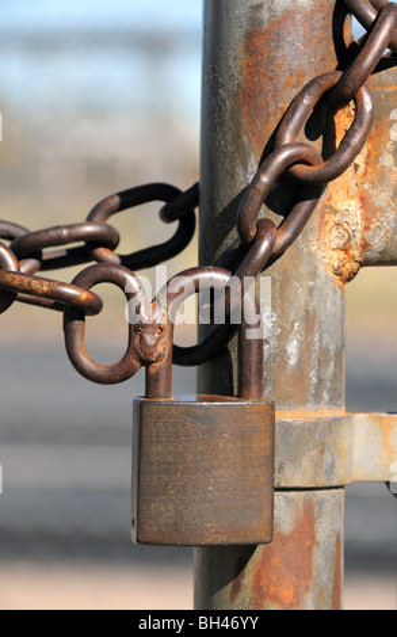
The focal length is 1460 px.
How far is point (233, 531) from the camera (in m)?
0.512
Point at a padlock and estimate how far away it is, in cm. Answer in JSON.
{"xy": [206, 465], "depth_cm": 51.0}
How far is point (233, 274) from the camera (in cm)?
51.1
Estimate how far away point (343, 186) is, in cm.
53.1
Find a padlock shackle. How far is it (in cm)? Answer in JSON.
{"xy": [245, 331], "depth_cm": 51.8}
